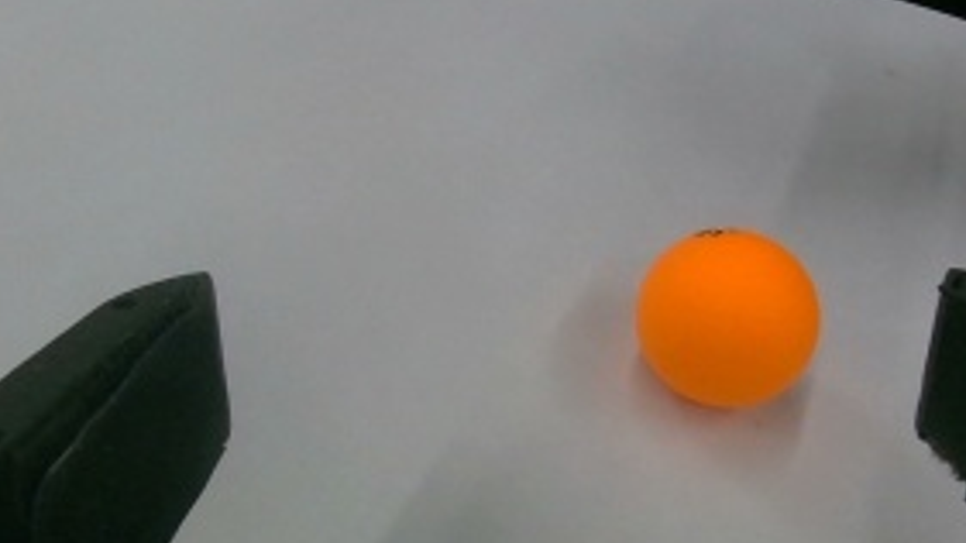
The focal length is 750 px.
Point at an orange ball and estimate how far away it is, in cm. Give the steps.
Pixel: (730, 297)
Edge pixels: (637, 319), (819, 319)
Size in pixels = 819 - 637 = 182 px
Actual size ~ 3.8 cm
Depth = focal length * actual size / size in pixels = 750 * 3.8 / 182 = 15.7 cm
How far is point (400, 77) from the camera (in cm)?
27.3
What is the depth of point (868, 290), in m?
0.215
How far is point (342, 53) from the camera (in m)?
0.283
